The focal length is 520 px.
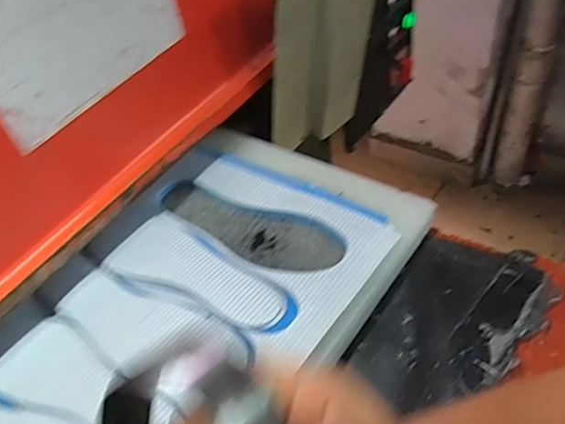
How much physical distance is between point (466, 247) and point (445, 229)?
141.2cm

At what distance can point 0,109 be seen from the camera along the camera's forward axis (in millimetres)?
477

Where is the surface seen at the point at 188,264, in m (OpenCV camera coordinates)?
(-0.112, 0.063, 0.616)

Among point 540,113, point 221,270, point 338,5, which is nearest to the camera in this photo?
point 221,270

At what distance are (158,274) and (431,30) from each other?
4.625 ft

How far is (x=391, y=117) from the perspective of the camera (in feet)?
6.80

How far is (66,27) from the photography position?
51.3 centimetres

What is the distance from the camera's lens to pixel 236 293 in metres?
0.58

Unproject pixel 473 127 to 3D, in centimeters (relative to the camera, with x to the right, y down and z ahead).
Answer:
(67.9, -29.9, 190.3)

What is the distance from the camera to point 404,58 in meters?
1.00

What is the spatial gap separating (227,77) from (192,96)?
70 millimetres

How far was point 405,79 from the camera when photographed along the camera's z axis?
1.03 metres

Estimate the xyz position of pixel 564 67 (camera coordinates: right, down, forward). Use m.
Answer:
(0.866, -0.442, 1.661)

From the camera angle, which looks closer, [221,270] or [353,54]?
[221,270]

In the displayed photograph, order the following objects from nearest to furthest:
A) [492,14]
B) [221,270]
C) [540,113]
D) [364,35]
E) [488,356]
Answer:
[488,356], [221,270], [364,35], [492,14], [540,113]

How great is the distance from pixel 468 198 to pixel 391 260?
1.59 meters

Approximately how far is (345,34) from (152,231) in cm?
39.3

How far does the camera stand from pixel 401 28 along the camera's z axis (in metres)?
0.96

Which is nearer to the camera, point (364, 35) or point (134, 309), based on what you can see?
point (134, 309)

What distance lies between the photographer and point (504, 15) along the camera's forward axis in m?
1.56

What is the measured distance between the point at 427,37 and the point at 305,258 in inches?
52.58

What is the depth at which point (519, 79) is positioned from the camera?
5.685 feet
